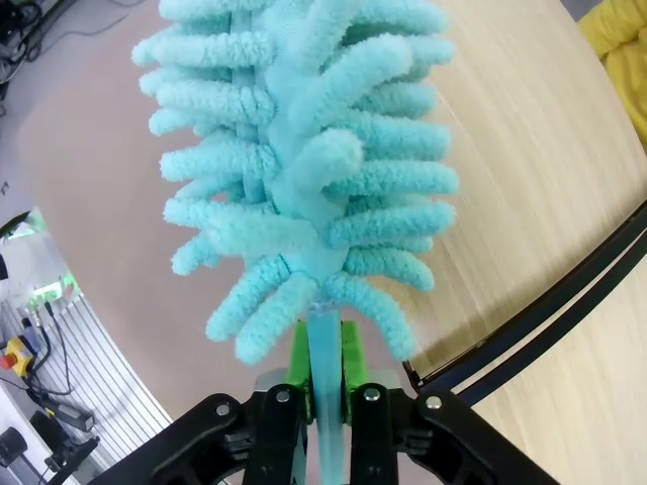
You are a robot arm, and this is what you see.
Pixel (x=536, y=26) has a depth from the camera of 14.8 cm.
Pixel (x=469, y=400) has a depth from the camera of 15.6 cm.
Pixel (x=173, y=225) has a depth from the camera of 51.9 cm.
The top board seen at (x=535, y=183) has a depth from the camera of 16.2 cm.
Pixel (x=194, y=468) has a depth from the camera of 8.4 cm.
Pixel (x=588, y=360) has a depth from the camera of 17.1 cm.
